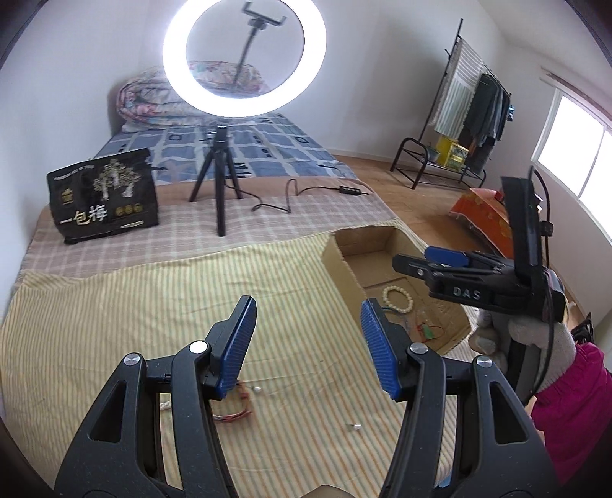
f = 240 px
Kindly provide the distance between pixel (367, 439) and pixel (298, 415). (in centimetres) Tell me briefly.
Straight-line distance, pixel (367, 439) to pixel (298, 415): 9.6 cm.

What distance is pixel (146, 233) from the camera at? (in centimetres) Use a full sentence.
Pixel (146, 233) lies at roughly 37.2 cm from the camera.

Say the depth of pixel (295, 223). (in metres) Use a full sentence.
In this image, the depth of pixel (295, 223) is roughly 0.501 m.

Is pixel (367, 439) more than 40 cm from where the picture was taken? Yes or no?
no

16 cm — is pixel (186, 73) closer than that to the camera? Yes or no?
no

